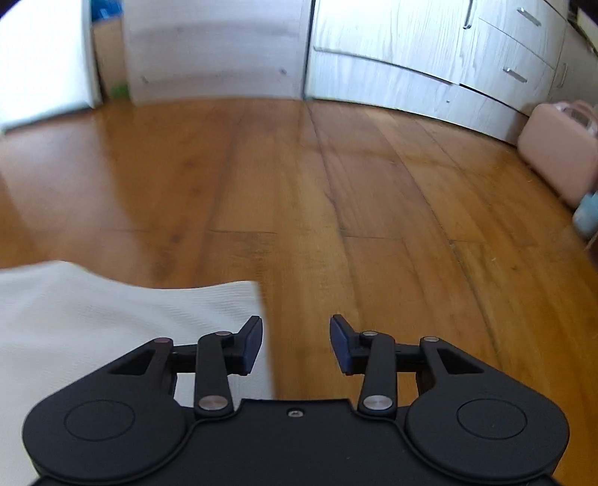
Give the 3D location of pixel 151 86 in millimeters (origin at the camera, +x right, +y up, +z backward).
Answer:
(-352, 421, -528)

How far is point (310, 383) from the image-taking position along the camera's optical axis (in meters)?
0.17

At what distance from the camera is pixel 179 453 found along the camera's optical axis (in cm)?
4.0

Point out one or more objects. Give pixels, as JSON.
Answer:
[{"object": "pink case", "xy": [557, 157]}]

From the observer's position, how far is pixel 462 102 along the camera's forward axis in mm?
551

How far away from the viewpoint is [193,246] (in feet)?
0.78

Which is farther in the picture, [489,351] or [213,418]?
[489,351]

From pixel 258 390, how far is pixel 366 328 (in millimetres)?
90

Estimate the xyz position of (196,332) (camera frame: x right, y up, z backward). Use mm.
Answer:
(-67, -53, -180)

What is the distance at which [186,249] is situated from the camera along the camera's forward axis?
234 millimetres

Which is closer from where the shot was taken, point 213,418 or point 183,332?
point 213,418

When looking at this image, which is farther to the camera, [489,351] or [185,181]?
[185,181]

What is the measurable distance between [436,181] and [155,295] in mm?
384

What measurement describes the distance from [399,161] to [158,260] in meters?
0.36

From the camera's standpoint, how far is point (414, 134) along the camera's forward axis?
48.4 centimetres

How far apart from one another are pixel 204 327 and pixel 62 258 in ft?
0.60

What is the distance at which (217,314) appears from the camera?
192 millimetres

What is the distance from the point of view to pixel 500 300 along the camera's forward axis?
0.723ft
